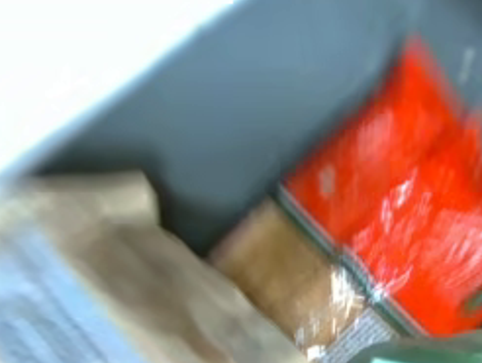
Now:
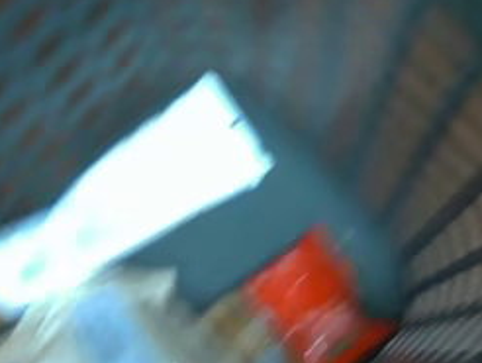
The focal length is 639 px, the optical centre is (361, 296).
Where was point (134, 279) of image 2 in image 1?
[78, 201]
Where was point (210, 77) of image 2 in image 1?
out of view
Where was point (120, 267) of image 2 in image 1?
[41, 181]
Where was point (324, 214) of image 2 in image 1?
[423, 23]
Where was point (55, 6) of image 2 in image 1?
out of view
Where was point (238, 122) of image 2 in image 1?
out of view
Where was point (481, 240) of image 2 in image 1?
out of view
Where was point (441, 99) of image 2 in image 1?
out of view
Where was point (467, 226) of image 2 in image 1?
out of view
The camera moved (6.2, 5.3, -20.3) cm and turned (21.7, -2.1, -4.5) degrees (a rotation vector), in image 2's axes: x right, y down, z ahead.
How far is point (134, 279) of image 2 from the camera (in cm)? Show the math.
In image 1: (78, 201)
Lens distortion: small
With the camera's turn undone = (78, 201) rotated by (-21.7, 2.1, 4.5) degrees = (102, 424)
Shift in y = 424 - 279 = 145 px
Pixels from centre = 424 - 296 = 128 px
Depth = (focal length × move down - pixels from centre × move ahead) / shift = (639 × 5.3 - 128 × (-20.3)) / 145 = (3386.7 - (-2598.4)) / 145 = 5985.1 / 145 = 41.3 cm
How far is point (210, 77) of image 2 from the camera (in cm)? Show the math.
In image 1: out of view, so can't triangulate
Estimated depth ≈ 44.3 cm
